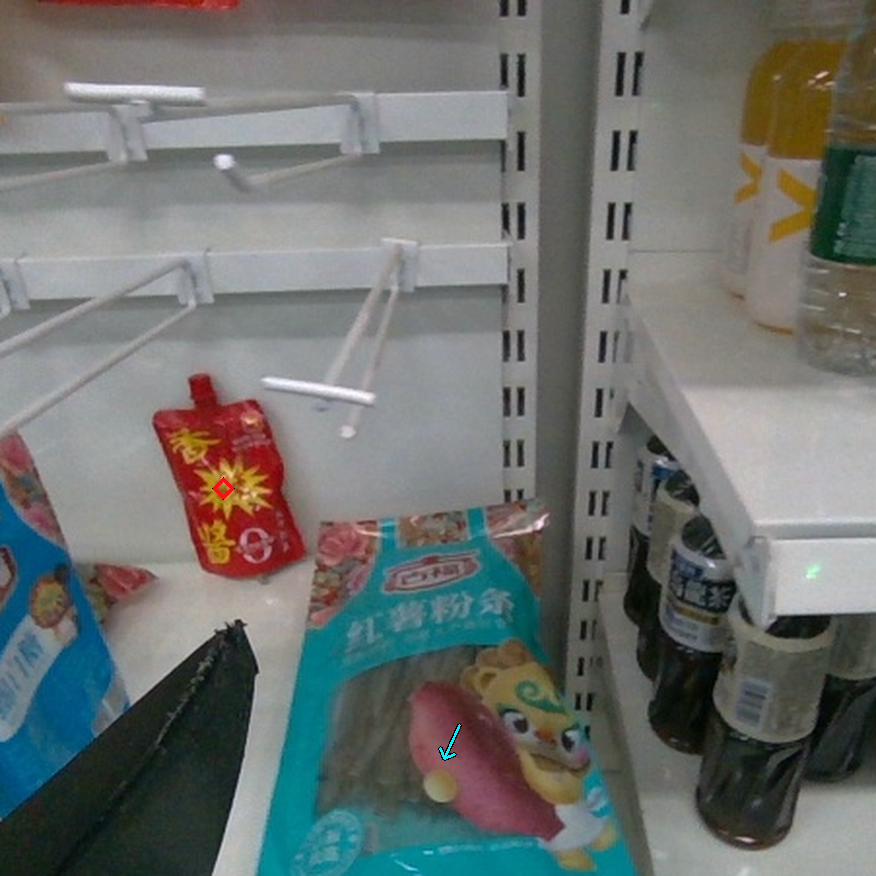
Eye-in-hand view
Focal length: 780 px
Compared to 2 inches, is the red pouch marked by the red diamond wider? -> Yes
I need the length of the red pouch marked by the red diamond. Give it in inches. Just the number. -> 6.9
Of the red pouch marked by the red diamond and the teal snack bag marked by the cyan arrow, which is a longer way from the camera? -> red pouch
